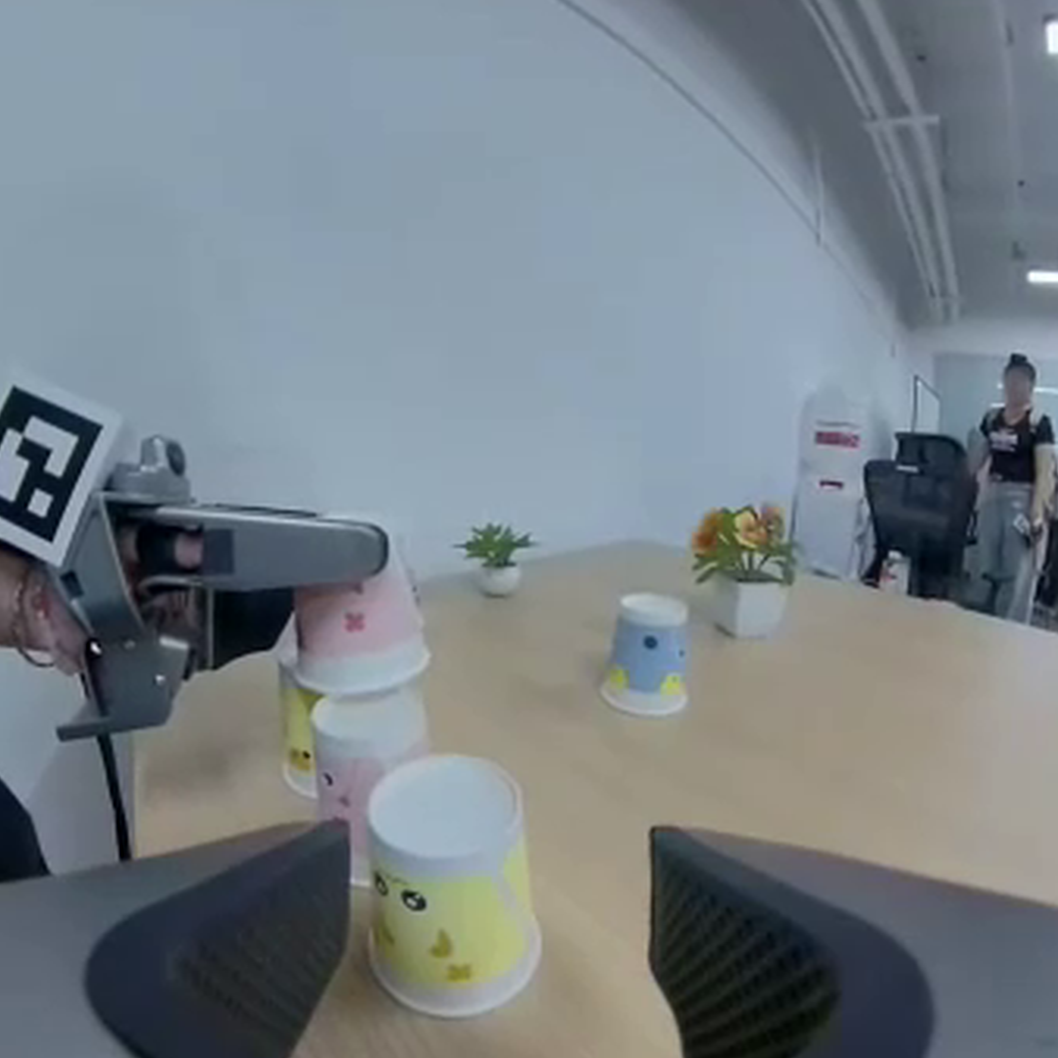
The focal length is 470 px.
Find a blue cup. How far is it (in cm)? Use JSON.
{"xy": [649, 655], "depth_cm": 35.4}
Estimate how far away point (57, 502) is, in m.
0.143
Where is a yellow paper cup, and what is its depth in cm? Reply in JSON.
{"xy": [452, 934], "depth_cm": 13.7}
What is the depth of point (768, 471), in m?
1.682
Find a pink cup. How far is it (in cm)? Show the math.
Position in the image: (361, 643)
Edge pixels: (297, 641), (417, 605)
Size in the image = √((417 - 297)² + (641 - 605)²) = 125 px
Real size ≈ 5.9 cm
Depth = focal length · real size / size in the image = 470 · 5.9 / 125 = 22.2 cm
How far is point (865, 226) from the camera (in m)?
2.391
